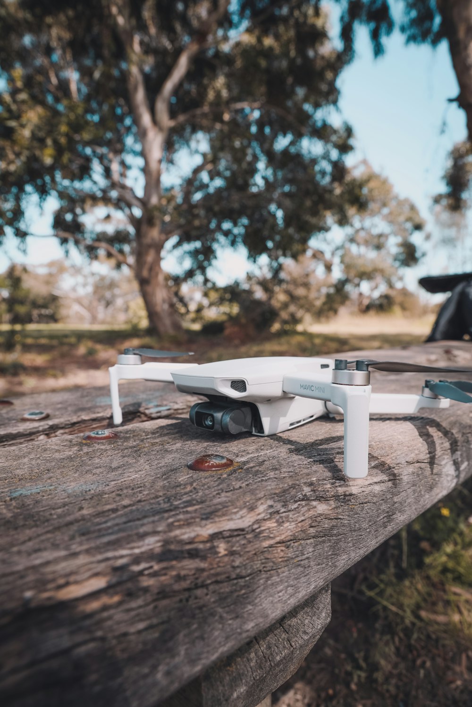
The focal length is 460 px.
[request] How far is the dark gray propeller blade at [156, 353] from me, looking through this camera? Reply in plain English.
[reply] The camera sees the dark gray propeller blade at [156, 353] at a depth of 343 mm.
[request] Longest side of the camera housing — how long? Reply in plain English.
[reply] The longest measurement of the camera housing is around 41 mm.
[request] how long is the thing, the rusty bolt head at [210, 463]
Reply in plain English.
[reply] The estimated length of the rusty bolt head at [210, 463] is 25 mm.
[request] Measure the straight-line distance from the camera housing at [223, 416] to the rusty bolt head at [210, 463]. Reply in plain English.
[reply] distance from the camera housing at [223, 416] to the rusty bolt head at [210, 463] is roughly 37 mm
